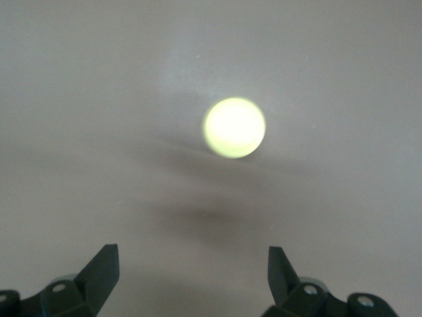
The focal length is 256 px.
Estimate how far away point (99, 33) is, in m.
0.309
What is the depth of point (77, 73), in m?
0.315
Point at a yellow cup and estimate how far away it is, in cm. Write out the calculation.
Pixel: (234, 127)
Edges: (202, 127), (265, 127)
Apparent size = 265 − 202 = 63 px
Real size ≈ 5.9 cm
Depth = focal length × real size ÷ apparent size = 256 × 5.9 ÷ 63 = 24.0 cm
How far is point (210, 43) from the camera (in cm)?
30.6
